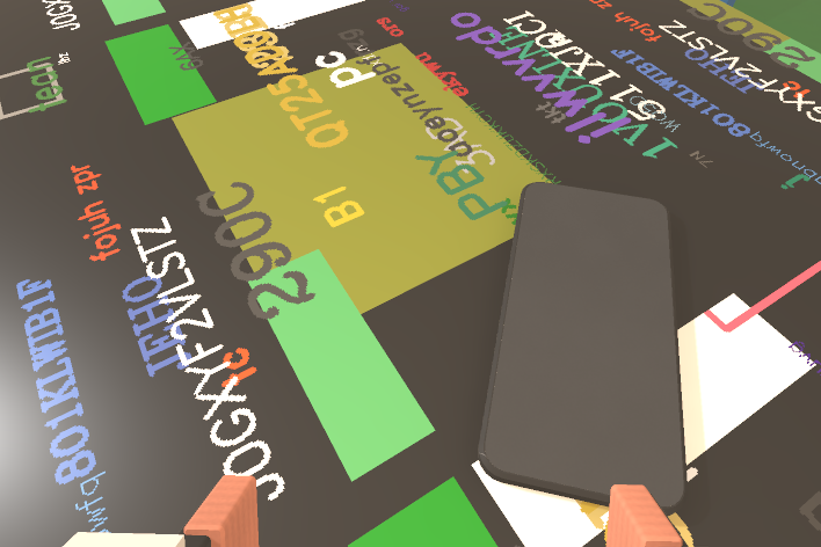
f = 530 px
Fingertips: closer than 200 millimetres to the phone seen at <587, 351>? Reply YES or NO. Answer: YES
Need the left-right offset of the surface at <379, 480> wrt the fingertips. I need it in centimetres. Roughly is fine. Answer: Estimate: 2 centimetres left.
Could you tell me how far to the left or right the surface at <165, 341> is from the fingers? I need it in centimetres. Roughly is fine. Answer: 11 centimetres left.
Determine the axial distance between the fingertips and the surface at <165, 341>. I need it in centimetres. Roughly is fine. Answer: The surface at <165, 341> is 11 centimetres ahead.
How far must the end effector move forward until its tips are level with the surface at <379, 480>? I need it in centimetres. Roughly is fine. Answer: Estimated 8 centimetres.
